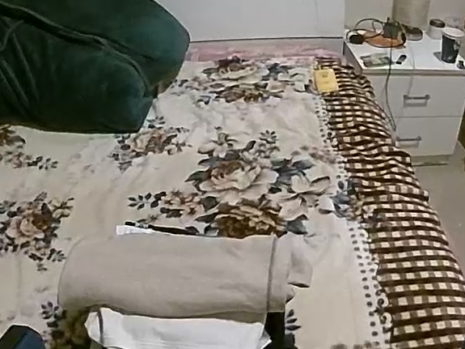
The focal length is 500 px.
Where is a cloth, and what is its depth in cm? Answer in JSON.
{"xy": [149, 274], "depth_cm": 68.6}
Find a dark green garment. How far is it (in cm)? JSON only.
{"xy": [45, 44], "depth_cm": 132.2}
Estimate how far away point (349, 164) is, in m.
1.192
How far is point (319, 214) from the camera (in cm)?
104.3
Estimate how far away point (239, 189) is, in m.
1.120
